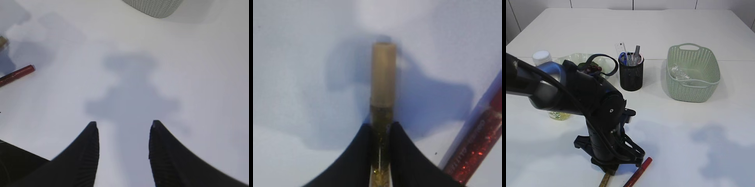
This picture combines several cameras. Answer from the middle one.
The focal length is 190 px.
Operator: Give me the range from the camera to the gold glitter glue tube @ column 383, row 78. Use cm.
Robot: 10.3
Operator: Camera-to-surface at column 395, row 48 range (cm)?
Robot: 10.0
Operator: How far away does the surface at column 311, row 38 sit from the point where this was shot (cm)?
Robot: 9.9
